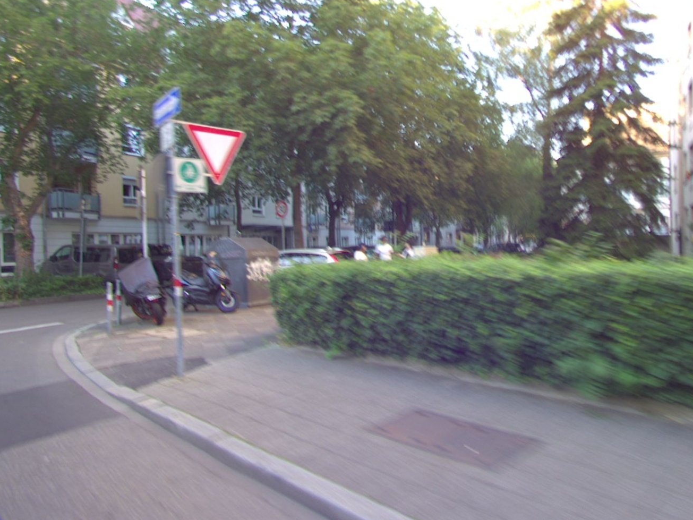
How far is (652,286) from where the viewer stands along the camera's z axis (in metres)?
4.07

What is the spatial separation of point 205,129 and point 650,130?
2139cm

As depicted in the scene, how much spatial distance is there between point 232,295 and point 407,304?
7.57m

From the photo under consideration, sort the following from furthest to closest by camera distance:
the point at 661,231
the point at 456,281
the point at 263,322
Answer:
the point at 661,231 > the point at 263,322 > the point at 456,281

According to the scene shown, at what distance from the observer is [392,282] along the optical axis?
20.5ft

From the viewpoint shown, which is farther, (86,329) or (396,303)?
(86,329)

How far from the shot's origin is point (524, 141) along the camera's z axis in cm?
2235

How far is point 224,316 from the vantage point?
41.1 ft

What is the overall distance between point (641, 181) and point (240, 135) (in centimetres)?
1892

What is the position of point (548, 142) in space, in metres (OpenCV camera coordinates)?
(8.96, -5.04, 22.56)

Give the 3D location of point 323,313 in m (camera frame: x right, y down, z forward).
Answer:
(-0.29, 0.71, 7.35)

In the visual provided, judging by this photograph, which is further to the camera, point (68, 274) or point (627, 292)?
point (68, 274)

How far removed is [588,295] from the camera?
449cm

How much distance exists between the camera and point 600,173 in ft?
72.5

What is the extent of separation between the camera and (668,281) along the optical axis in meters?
3.97

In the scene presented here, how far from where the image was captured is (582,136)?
20877mm

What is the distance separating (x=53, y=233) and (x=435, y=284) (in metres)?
26.0

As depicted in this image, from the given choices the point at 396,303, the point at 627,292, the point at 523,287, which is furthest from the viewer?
the point at 396,303

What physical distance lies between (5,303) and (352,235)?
123 ft

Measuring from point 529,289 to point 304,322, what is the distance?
12.4 ft

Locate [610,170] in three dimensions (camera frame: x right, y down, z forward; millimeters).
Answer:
(10929, -3573, 20887)

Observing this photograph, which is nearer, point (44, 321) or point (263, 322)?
point (263, 322)

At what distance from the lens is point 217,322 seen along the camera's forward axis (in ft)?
37.2
